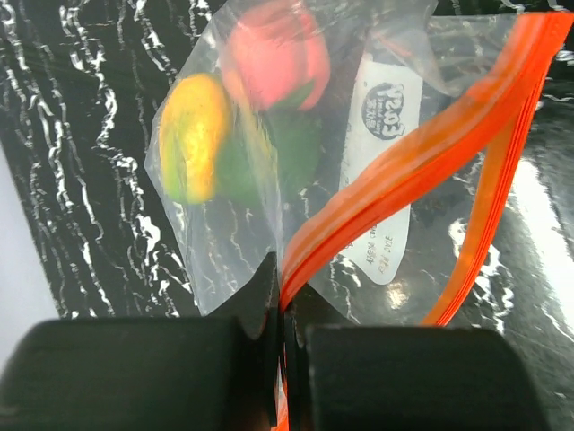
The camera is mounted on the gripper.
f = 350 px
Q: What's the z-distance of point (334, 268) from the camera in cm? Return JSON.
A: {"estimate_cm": 29.2}
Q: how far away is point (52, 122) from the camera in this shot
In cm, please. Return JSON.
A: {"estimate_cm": 44.3}
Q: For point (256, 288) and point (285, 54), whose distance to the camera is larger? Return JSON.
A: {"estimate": "point (285, 54)"}
